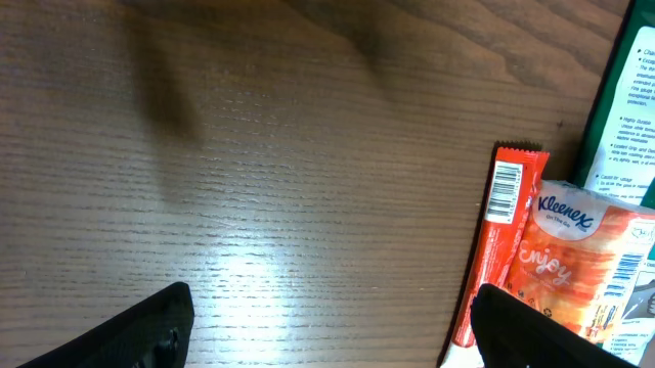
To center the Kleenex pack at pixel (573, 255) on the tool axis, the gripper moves 12.1cm to the right and 3.1cm down.
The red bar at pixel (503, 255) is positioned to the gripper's right.
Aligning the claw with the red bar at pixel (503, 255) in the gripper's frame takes 9.7cm to the right and 4.5cm down.
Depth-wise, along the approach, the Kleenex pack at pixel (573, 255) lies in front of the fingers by 6.0cm.
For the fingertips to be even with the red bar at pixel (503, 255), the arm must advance 7.8cm.
